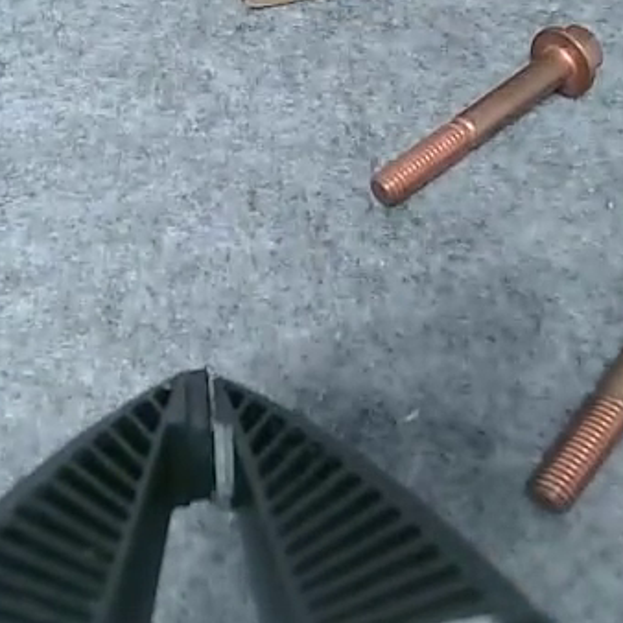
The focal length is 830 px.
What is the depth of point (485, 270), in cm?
20.6
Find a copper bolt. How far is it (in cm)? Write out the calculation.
Location: (564, 52)
Edge pixels: (376, 173), (596, 42)
Span in the image = √((596 - 376)² + (173 - 42)²) = 256 px
Physical span ≈ 7.1 cm
Distance = focal length × physical span / span in the image = 830 × 7.1 / 256 = 23.0 cm
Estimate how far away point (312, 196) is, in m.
0.22
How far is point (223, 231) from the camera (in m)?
0.21
